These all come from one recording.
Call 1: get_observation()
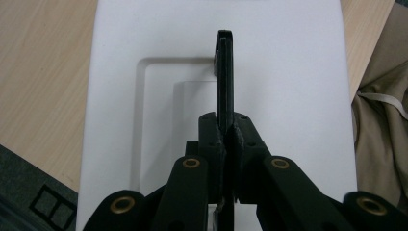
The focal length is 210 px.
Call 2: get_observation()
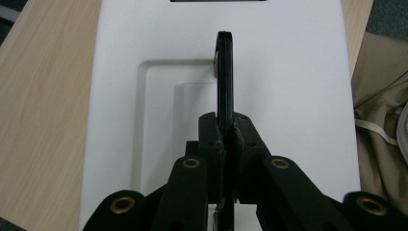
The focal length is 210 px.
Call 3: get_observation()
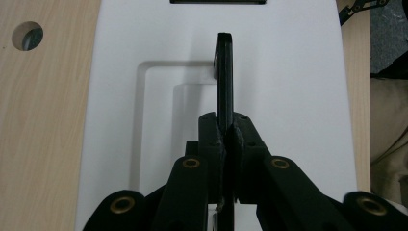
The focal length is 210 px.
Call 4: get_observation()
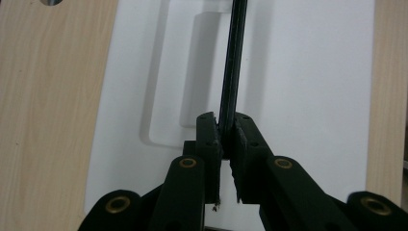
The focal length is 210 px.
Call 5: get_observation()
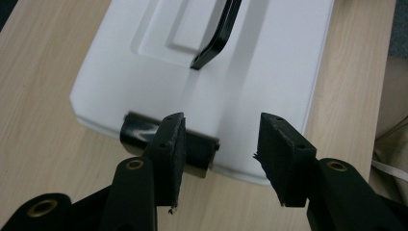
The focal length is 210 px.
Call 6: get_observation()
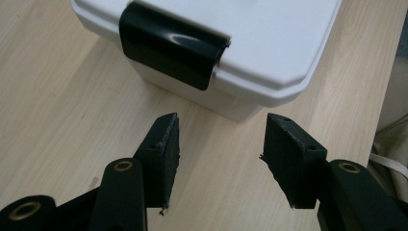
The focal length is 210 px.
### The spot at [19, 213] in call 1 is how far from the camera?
1.073 metres

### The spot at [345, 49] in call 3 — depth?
0.303 metres

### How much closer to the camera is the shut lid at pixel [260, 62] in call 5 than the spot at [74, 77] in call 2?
0.208 metres

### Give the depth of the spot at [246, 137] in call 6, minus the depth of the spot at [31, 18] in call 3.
-0.076 metres

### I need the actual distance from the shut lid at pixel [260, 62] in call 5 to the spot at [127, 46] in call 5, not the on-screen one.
0.106 metres

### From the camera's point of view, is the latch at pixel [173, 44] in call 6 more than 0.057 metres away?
yes

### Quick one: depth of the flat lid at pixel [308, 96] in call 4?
0.271 metres

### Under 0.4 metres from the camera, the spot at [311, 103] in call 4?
yes

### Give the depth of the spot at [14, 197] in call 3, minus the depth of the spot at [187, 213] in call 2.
0.233 metres

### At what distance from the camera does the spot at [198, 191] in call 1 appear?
0.061 metres

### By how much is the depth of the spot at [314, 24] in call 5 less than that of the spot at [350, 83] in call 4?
0.103 metres

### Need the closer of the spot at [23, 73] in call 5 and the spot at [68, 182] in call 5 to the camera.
the spot at [68, 182] in call 5

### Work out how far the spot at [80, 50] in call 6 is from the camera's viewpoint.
0.293 metres

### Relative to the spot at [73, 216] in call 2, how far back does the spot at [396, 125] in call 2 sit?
0.077 metres

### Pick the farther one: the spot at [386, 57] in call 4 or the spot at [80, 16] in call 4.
the spot at [80, 16] in call 4

